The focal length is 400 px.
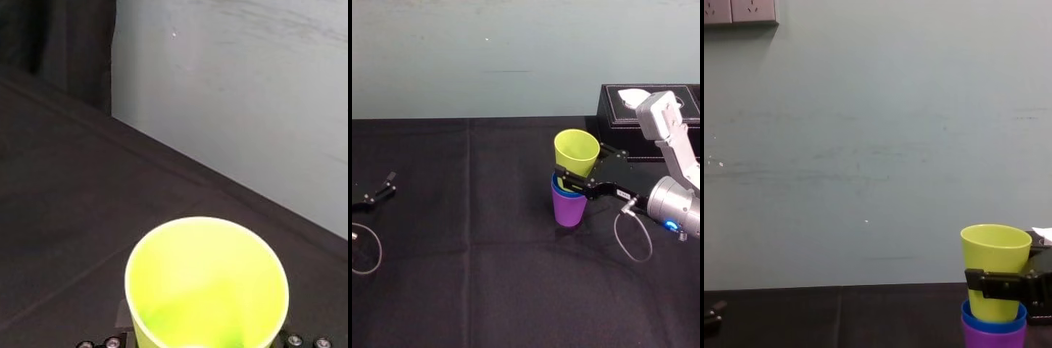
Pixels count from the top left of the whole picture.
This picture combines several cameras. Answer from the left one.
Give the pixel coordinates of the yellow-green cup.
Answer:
(206, 302)

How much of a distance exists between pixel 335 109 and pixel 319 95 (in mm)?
35

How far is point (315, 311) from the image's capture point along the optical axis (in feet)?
1.145

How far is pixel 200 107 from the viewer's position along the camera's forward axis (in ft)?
2.825

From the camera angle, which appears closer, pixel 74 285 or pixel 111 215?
pixel 74 285

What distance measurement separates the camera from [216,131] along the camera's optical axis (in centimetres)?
85.0

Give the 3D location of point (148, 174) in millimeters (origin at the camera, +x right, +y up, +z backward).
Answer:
(-33, 0, -514)

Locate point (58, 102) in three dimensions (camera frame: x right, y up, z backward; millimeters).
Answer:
(-193, 119, -675)

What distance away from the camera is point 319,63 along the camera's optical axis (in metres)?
0.650

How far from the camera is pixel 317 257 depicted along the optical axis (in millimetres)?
405

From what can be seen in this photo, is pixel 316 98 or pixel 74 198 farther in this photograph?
pixel 316 98

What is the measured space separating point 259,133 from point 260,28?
0.630ft

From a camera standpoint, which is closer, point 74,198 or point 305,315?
point 305,315

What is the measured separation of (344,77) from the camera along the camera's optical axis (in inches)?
24.71

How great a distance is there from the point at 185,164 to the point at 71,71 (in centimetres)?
44.2

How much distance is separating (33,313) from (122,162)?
248 mm

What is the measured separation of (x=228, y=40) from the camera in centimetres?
75.6

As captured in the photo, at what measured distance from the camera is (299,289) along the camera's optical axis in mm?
369
